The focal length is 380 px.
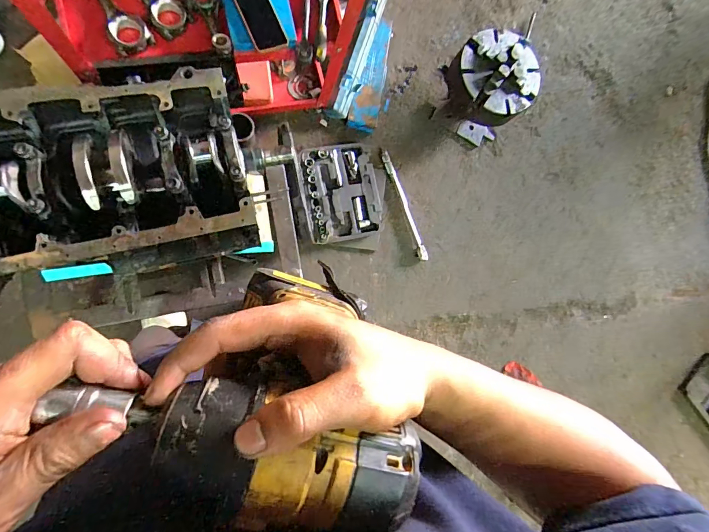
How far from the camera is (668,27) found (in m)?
1.729

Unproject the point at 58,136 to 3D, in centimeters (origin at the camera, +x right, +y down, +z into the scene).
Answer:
(-51.4, -22.5, 65.9)

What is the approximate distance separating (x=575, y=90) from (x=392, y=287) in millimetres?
1169

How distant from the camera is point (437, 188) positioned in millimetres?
1455

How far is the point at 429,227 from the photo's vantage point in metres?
1.454

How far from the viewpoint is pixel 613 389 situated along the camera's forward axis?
1.601 m

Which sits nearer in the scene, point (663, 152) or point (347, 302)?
point (347, 302)

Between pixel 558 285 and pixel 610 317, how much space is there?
29.9cm

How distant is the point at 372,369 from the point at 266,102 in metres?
1.216

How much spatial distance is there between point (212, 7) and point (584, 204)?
4.841 feet

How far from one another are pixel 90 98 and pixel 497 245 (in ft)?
4.396

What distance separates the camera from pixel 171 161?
0.646m

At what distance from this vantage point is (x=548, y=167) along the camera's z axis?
5.070 ft

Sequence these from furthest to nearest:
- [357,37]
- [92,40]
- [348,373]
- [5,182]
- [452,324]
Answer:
[452,324] → [357,37] → [92,40] → [5,182] → [348,373]

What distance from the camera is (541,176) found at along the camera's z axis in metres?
1.544

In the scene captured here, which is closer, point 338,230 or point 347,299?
point 347,299

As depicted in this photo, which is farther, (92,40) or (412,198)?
(412,198)

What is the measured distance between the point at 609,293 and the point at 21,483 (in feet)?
6.222

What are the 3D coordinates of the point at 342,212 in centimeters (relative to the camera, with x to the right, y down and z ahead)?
(-4.1, -18.4, 130.9)

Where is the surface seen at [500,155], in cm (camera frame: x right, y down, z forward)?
(58.6, -44.1, 152.0)

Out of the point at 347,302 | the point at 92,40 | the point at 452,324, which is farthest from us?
the point at 452,324

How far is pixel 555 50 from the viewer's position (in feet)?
5.220

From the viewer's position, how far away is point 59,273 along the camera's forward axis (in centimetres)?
88.5
